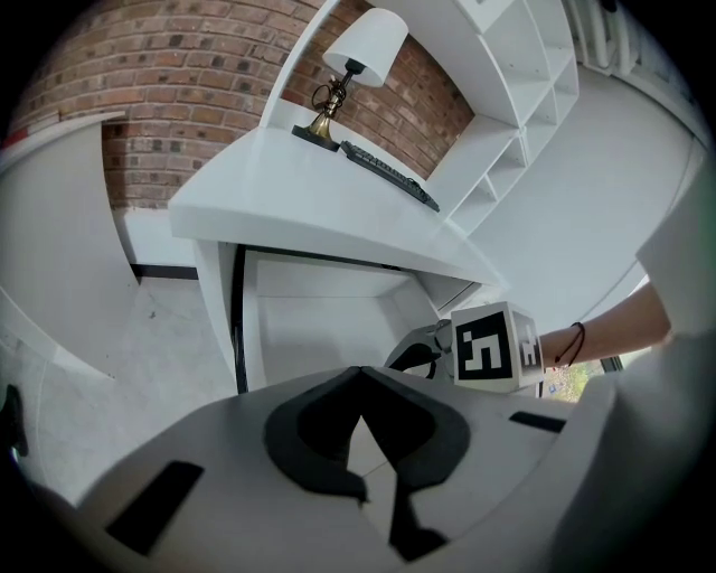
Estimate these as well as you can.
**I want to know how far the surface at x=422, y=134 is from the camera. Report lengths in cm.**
Around 58.6 cm

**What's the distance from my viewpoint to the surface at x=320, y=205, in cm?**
Around 9.2 cm

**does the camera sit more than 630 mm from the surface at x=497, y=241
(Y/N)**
Y

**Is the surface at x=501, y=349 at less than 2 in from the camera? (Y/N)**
N

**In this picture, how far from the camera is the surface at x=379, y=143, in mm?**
Around 581 mm

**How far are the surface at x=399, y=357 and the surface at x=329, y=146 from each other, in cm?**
Around 47.6 cm

